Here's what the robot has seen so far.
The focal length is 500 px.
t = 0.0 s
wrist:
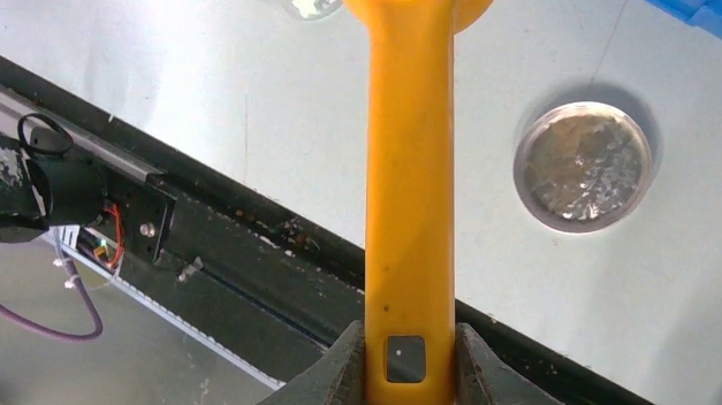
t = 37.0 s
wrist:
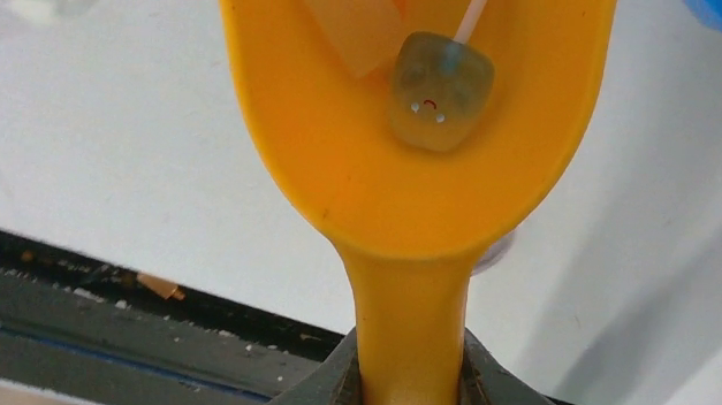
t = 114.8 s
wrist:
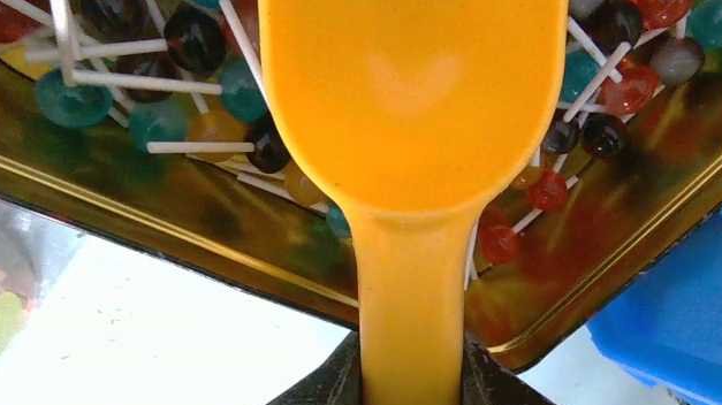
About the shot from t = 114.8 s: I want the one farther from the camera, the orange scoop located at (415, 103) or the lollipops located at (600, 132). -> The lollipops
